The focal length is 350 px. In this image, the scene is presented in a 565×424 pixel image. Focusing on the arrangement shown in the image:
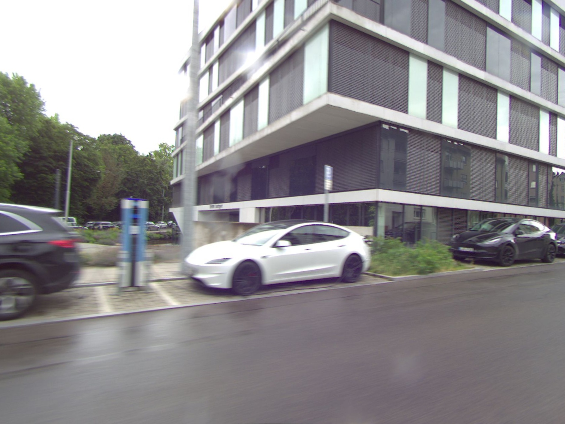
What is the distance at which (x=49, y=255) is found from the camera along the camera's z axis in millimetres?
5206

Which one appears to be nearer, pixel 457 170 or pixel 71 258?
pixel 71 258

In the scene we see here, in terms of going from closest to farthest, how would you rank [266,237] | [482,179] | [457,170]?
[266,237] → [457,170] → [482,179]

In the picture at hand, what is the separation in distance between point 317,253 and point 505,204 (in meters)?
19.0

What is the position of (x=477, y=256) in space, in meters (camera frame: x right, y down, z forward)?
(7.46, 1.63, 13.55)

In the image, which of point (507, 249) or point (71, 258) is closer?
point (71, 258)

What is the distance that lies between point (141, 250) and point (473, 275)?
27.0 feet

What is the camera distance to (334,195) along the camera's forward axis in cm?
1801

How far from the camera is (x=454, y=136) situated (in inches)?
759

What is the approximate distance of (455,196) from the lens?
62.2 feet

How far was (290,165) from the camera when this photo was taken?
22.2 m

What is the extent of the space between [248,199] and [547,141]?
72.4ft

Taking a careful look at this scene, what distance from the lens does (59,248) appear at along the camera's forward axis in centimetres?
529

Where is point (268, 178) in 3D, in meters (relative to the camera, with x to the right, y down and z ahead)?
(-1.04, -2.25, 24.64)

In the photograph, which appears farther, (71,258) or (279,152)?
(279,152)

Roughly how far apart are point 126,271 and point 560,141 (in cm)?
3185

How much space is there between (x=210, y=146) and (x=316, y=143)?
13.5 m

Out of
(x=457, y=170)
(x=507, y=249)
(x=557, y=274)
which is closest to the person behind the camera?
(x=557, y=274)

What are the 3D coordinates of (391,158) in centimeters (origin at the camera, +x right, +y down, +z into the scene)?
(524, -249, 1686)

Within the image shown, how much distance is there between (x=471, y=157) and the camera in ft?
67.2

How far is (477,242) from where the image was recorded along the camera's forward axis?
12.1m

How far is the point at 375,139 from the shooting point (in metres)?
16.2

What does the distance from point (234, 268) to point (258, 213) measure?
19.1 metres
